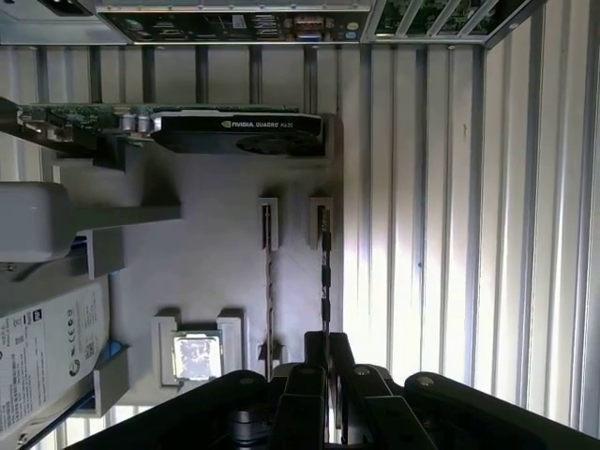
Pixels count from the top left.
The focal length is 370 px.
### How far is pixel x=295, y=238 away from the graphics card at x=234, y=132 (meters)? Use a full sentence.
The real-world distance between pixel x=295, y=238 and the graphics card at x=234, y=132 is approximately 0.097 m.

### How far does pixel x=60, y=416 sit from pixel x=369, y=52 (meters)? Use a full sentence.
Measured point to point, pixel x=369, y=52 and pixel x=60, y=416 are 0.305 m apart.

